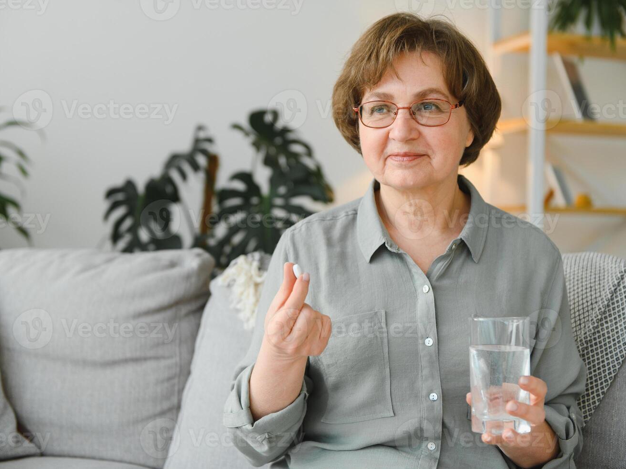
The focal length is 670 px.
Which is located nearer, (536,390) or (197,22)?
(536,390)

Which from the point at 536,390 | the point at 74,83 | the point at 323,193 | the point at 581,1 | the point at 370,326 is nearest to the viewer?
the point at 536,390

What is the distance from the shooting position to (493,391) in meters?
0.94

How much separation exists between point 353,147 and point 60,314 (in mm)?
864

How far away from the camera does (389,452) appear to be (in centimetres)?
118

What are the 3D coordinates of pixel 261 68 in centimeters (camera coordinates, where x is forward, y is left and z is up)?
(304, 24, 76)

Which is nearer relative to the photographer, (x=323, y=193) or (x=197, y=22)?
(x=323, y=193)

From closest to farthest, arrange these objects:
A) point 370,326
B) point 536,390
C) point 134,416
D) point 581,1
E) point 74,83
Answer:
point 536,390 → point 370,326 → point 134,416 → point 74,83 → point 581,1

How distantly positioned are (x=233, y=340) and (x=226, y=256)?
2.61 ft

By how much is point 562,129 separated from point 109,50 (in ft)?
7.09

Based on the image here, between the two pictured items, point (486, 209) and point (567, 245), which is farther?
point (567, 245)

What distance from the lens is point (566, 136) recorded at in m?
3.67

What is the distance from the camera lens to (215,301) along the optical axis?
5.50 ft

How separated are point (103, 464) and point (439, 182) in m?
1.04

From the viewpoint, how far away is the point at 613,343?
4.56ft

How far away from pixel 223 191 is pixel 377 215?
119cm

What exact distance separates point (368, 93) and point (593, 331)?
0.70 metres

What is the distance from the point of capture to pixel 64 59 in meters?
2.81

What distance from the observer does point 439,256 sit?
124 cm

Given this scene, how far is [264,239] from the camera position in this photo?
228cm

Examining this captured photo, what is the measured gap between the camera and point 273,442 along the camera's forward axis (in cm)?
120

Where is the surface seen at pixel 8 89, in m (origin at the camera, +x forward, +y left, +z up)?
(2.77, 1.26, 0.60)

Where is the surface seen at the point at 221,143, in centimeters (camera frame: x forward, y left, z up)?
(299, 41, 41)
